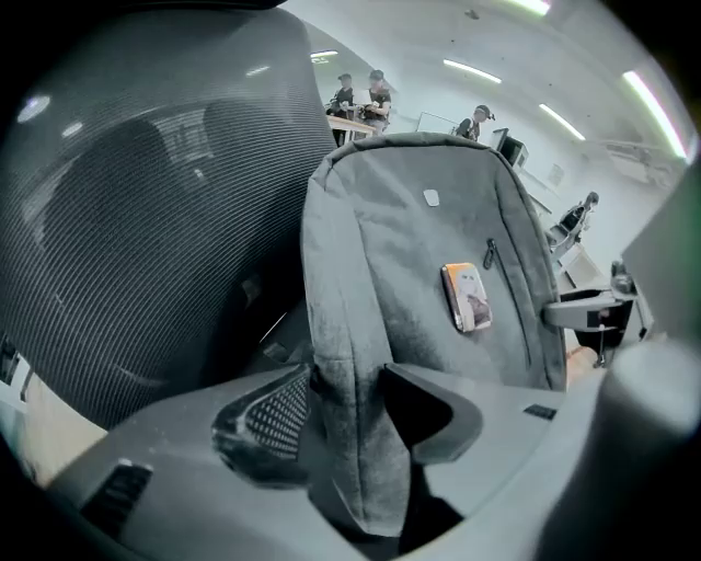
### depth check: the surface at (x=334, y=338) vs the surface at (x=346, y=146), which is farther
surface at (x=346, y=146)

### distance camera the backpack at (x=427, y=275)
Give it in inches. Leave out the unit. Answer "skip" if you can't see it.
5.9

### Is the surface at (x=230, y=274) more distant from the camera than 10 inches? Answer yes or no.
no

